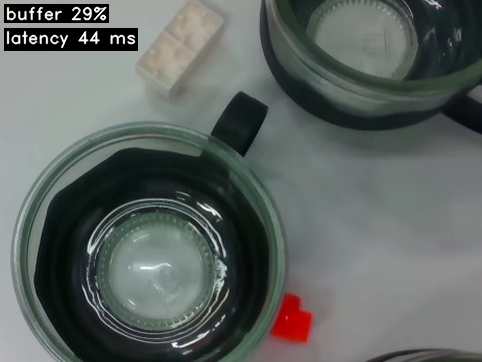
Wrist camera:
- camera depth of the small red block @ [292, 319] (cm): 20.6
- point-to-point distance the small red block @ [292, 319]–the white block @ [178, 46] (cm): 10.4
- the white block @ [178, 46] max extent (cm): 3.6
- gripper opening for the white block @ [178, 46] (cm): 1.8
